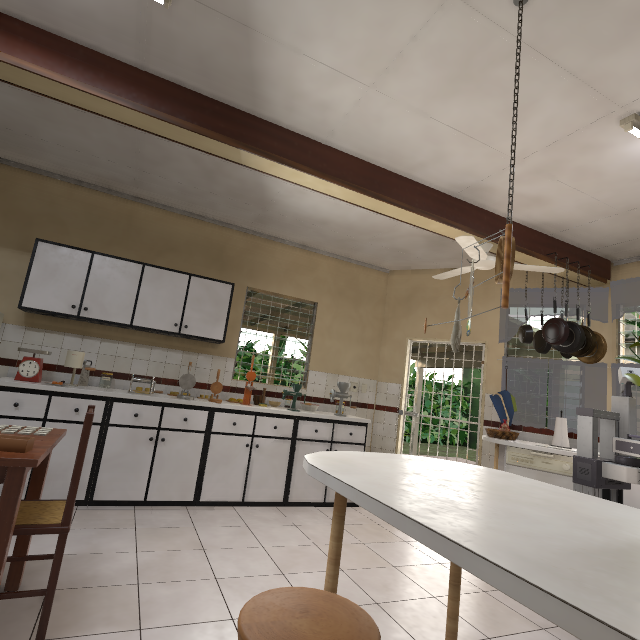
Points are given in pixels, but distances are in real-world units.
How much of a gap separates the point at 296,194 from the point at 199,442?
2.404m

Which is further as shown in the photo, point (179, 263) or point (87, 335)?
point (179, 263)

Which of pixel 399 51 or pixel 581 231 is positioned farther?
pixel 581 231

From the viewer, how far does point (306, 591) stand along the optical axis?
1057 mm

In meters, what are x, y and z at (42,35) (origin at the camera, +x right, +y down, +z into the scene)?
(-1.491, -1.529, 2.183)

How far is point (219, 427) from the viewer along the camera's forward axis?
374.7 cm

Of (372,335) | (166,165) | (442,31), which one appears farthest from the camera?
(372,335)

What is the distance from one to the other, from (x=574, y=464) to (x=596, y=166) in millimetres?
1967

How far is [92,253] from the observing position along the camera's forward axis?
3.712m

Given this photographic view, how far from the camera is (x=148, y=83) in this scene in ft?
7.859

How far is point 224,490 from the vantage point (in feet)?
12.171

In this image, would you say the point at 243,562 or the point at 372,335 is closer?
the point at 243,562

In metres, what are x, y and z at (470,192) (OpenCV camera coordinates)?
(1.207, -1.022, 3.257)

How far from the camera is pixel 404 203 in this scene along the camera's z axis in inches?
122.87

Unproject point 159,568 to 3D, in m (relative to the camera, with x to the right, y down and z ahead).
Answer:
(-0.947, 1.466, 2.396)

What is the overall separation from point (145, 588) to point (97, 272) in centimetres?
265.2

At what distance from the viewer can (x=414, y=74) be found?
7.092 ft

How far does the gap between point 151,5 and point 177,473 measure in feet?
10.842

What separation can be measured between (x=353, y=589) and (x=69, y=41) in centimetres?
354.1

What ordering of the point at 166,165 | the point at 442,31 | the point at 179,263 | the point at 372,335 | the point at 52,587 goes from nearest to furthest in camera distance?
the point at 52,587
the point at 442,31
the point at 166,165
the point at 179,263
the point at 372,335

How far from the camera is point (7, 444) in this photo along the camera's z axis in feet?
5.147

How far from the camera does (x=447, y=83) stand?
2193mm

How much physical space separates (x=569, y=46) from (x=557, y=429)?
10.928ft
